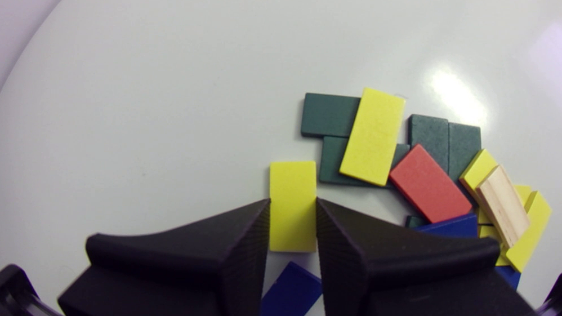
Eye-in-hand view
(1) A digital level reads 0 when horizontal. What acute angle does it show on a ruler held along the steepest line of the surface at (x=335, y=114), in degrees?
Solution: 1 degree
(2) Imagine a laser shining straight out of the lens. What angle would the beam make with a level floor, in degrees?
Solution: 77 degrees
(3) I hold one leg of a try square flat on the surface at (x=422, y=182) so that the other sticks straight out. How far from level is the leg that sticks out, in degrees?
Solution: 87 degrees
